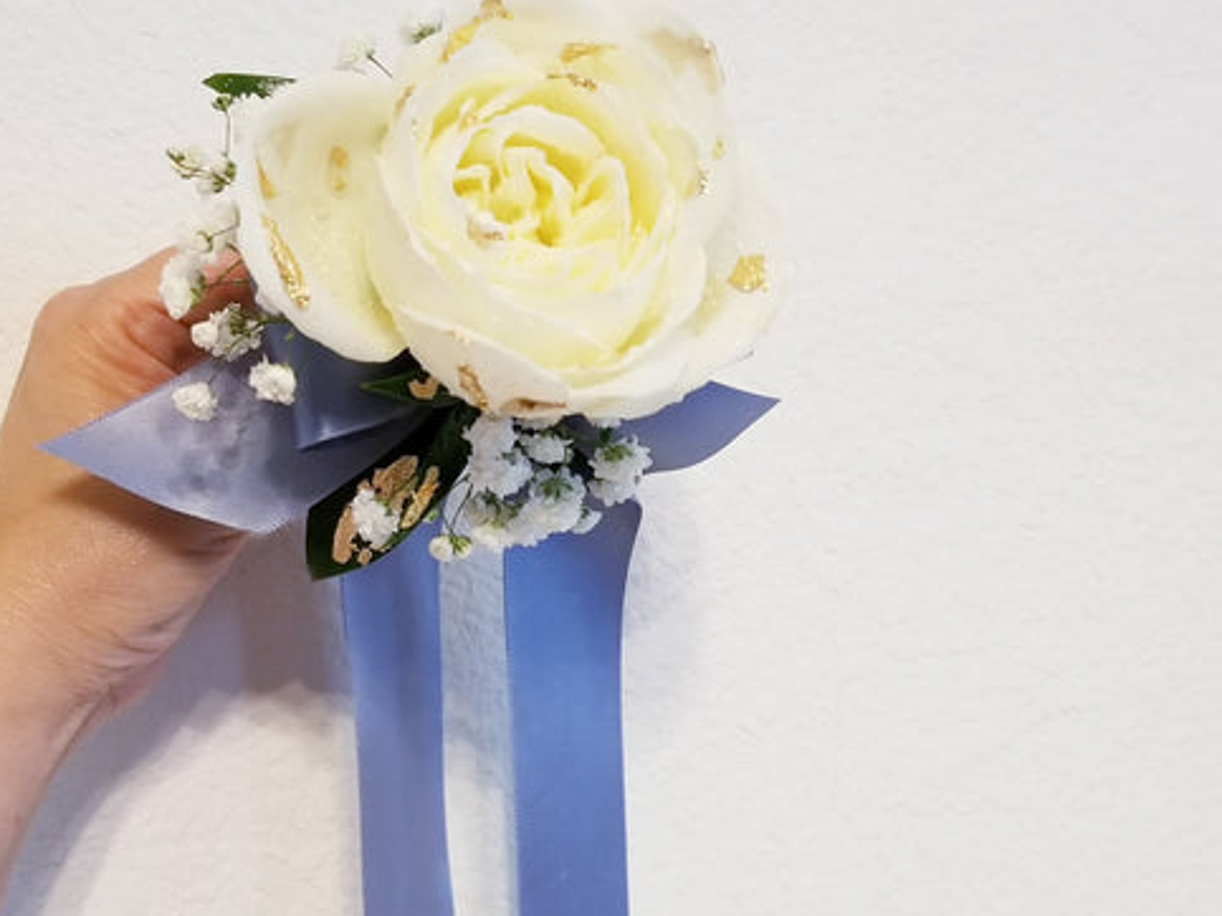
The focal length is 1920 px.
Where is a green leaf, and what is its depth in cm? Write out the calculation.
Pixel: (393, 484)
Edge pixels: (307, 568), (476, 413)
Size in pixels = sqrt((476 - 307)^2 + (568 - 413)^2) = 229 px
True size ≈ 4.1 cm
Distance from the camera = focal length * true size / size in pixels = 1920 * 4.1 / 229 = 34.4 cm
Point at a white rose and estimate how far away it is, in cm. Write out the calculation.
Pixel: (519, 208)
Edge pixels: (236, 183), (767, 234)
Size in pixels = sqrt((767 - 236)^2 + (234 - 183)^2) = 533 px
True size ≈ 8.8 cm
Distance from the camera = focal length * true size / size in pixels = 1920 * 8.8 / 533 = 31.7 cm
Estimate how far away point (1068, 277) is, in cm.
47.7
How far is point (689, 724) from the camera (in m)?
0.46
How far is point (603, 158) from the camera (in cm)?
31.8
